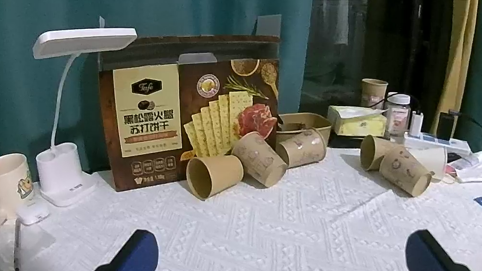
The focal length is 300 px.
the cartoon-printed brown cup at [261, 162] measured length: 0.10m.
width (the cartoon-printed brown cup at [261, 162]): 0.06m.
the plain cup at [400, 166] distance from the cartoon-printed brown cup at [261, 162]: 0.25m.
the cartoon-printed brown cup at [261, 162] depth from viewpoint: 0.51m.
